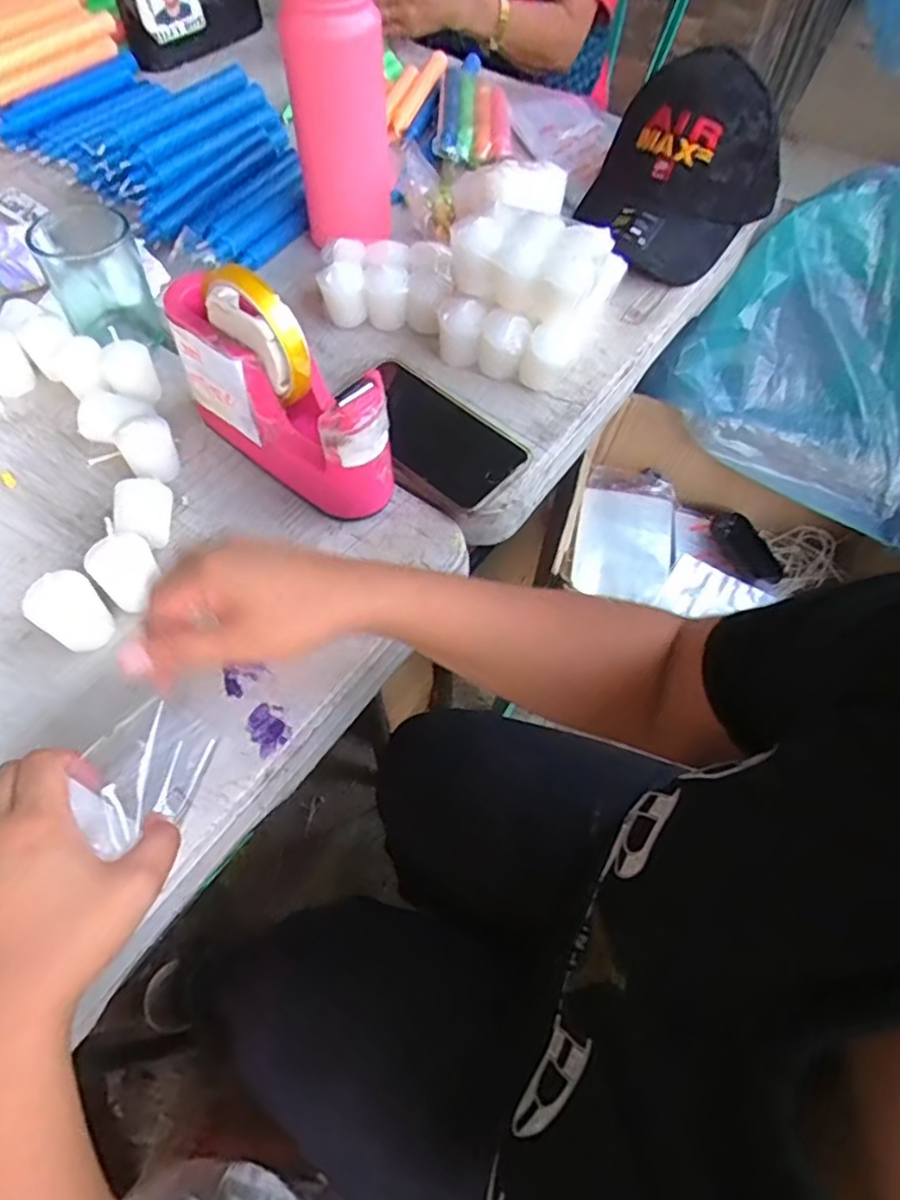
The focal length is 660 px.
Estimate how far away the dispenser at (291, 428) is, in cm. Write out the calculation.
Edge pixels: (163, 297), (394, 483)
Physical size ≈ 20.7 cm
Size in pixels = sqrt((394 - 163)^2 + (483 - 297)^2) = 297 px
Distance = focal length * physical size / size in pixels = 660 * 20.7 / 297 = 46.0 cm
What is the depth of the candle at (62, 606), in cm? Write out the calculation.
Edge pixels: (34, 581), (110, 640)
Physical size ≈ 6.0 cm
Size in pixels = sqrt((110 - 34)^2 + (640 - 581)^2) = 96 px
Distance = focal length * physical size / size in pixels = 660 * 6.0 / 96 = 41.2 cm
